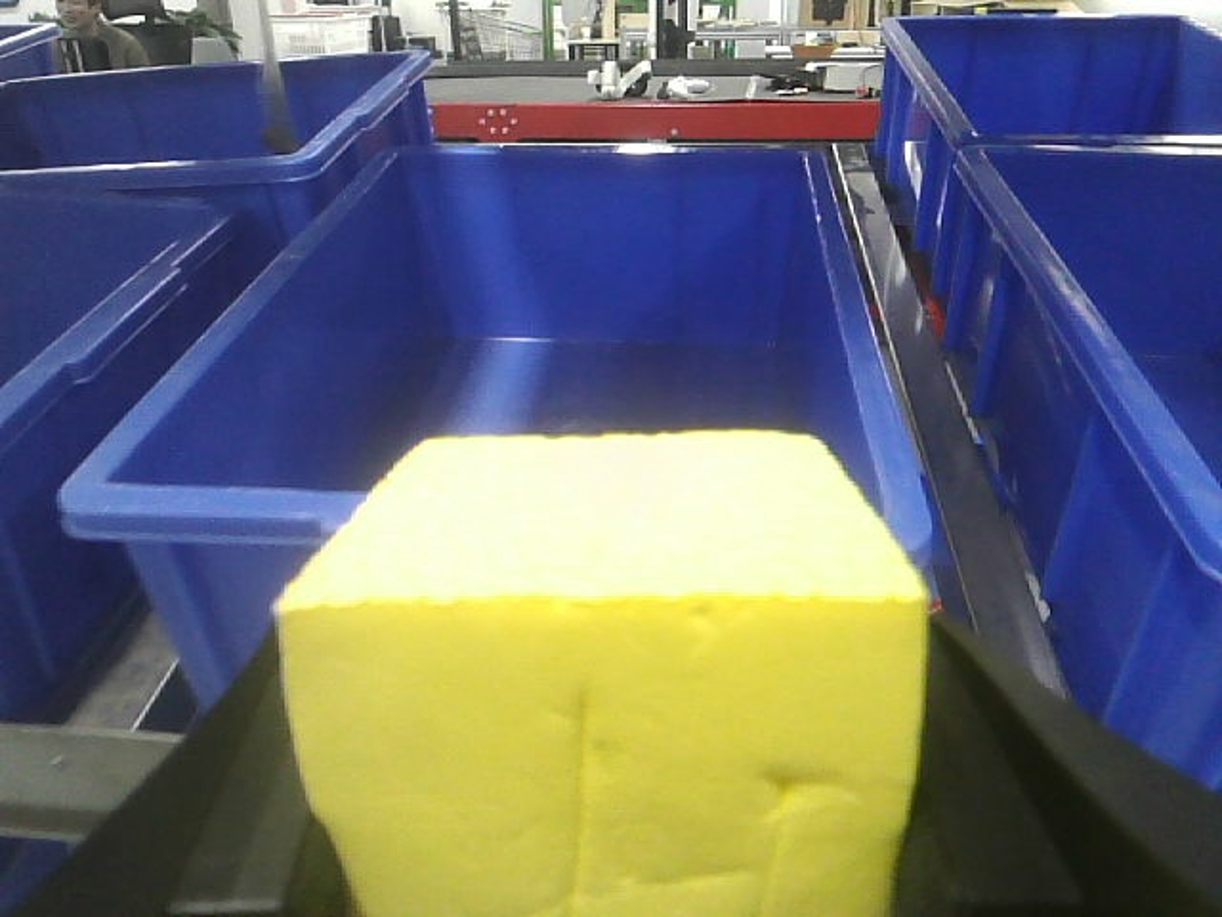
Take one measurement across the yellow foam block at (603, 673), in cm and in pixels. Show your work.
Actual span ≈ 5.2 cm
Endpoints: (281, 673), (925, 673)
Span in the image = 925 - 281 = 644 px
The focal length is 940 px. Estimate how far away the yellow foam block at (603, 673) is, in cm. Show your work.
Depth = focal length * actual span / span in the image = 940 * 5.2 / 644 = 7.6 cm
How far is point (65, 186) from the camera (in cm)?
68.3
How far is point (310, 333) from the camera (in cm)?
59.4
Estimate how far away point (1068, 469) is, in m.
0.518
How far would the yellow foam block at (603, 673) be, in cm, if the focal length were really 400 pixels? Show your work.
Depth = focal length * actual span / span in the image = 400 * 5.2 / 644 = 3.2 cm
